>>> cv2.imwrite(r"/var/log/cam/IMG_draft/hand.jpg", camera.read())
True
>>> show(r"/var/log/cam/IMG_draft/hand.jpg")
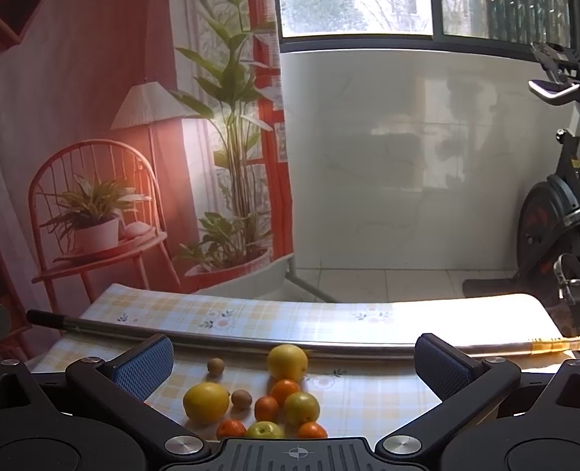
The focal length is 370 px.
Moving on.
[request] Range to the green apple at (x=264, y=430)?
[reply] Approx. 39.0 cm
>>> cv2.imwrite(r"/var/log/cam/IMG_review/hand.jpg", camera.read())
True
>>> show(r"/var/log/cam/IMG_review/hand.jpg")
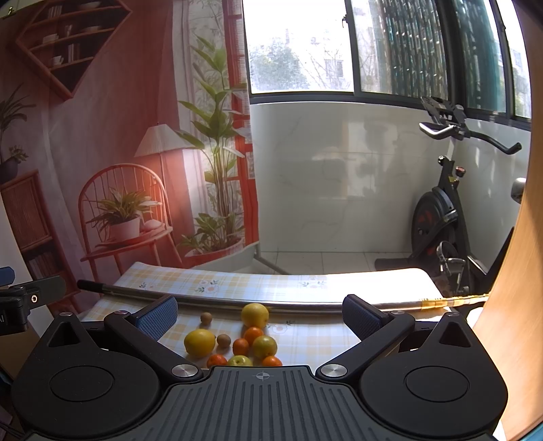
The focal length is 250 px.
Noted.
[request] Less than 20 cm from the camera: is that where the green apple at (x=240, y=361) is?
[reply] No
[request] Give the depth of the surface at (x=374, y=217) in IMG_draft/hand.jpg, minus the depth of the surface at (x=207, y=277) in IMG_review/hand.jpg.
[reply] 88.7 cm
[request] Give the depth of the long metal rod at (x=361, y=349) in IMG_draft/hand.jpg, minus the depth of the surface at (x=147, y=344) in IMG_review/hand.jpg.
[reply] 46.1 cm
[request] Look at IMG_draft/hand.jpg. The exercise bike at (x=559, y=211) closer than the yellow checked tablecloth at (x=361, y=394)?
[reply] No
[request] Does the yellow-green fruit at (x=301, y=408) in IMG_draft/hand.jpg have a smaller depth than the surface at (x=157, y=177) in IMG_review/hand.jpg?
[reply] Yes
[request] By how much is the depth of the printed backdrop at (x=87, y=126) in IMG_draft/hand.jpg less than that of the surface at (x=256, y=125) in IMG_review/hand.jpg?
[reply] 48.7 cm
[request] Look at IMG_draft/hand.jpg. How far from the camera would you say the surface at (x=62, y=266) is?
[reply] Approx. 97.4 cm
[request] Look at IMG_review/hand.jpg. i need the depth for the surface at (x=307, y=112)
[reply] Approx. 131.8 cm
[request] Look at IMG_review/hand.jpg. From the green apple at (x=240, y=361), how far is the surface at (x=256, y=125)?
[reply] Approx. 131.7 cm
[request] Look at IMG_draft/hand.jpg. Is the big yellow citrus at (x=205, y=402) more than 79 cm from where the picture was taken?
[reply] No
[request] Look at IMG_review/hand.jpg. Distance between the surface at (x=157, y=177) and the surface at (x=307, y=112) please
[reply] Approx. 90.2 cm
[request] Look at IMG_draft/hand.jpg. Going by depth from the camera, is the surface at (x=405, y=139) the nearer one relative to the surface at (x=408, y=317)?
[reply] No
